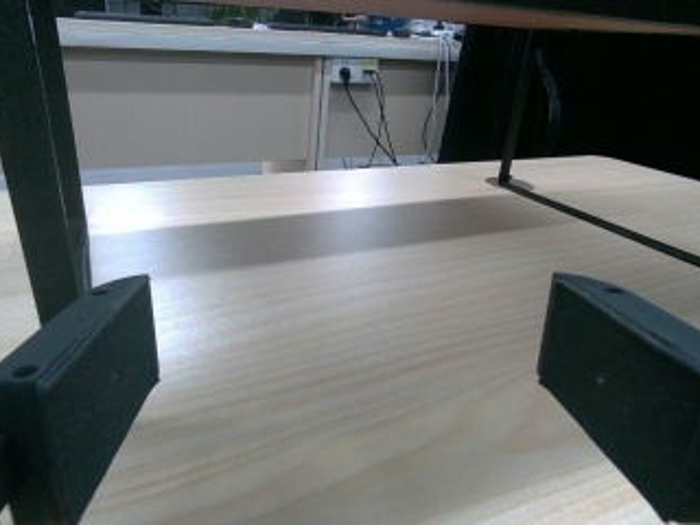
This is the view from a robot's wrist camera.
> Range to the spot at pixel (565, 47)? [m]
1.18 meters.
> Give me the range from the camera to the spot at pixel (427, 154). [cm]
173 centimeters from the camera.
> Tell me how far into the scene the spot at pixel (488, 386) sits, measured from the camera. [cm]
Maybe 17 centimeters.
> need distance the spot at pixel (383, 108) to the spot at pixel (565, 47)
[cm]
I get 56 centimeters.
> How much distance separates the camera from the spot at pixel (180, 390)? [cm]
Close to 15 centimeters.
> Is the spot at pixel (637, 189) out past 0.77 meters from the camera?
No
